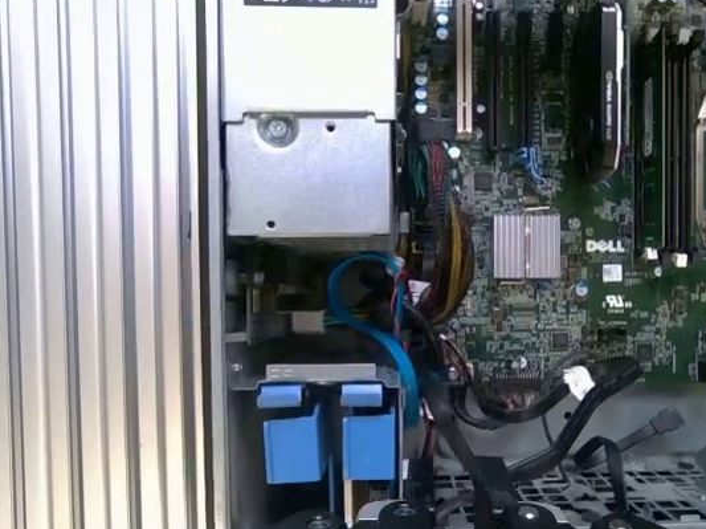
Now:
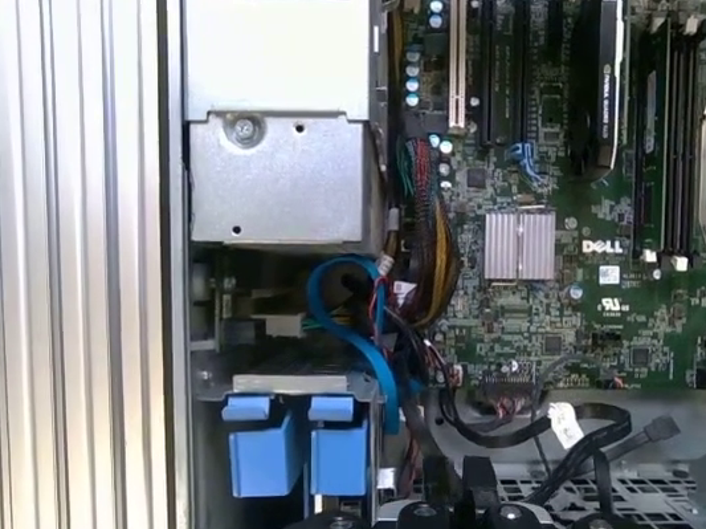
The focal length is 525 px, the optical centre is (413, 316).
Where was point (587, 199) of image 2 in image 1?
[589, 201]
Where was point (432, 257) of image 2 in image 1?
[448, 254]
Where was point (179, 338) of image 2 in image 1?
[216, 329]
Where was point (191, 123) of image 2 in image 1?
[227, 124]
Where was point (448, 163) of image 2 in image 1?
[456, 168]
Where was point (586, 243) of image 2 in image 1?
[589, 242]
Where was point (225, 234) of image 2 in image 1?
[260, 228]
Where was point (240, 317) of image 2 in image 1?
[268, 312]
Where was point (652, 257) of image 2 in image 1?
[653, 255]
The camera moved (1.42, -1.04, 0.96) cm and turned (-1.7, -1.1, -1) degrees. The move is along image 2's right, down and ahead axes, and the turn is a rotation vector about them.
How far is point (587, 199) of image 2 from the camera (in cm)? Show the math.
Same point in image 1: (589, 201)
Lens distortion: small
Corrected for the turn = (589, 201) rotated by (1.7, 1.1, 1) degrees = (604, 187)
Parallax in x = 604 - 587 = 17 px
Pixels from centre = 604 - 413 = 191 px
Depth = (focal length * move right - pixels from centre * move ahead) / parallax = (525 * 1.42 - 191 * 0.96) / 17 = (745.5 - 183.36) / 17 = 562.14 / 17 = 33.1 cm
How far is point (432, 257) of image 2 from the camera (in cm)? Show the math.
Same point in image 1: (448, 254)
Lens distortion: small
Corrected for the turn = (448, 254) rotated by (1.7, 1.1, 1) degrees = (460, 239)
Parallax in x = 460 - 432 = 28 px
Pixels from centre = 460 - 413 = 47 px
Depth = (focal length * move right - pixels from centre * move ahead) / parallax = (525 * 1.42 - 47 * 0.96) / 28 = (745.5 - 45.12) / 28 = 700.38 / 28 = 25.0 cm
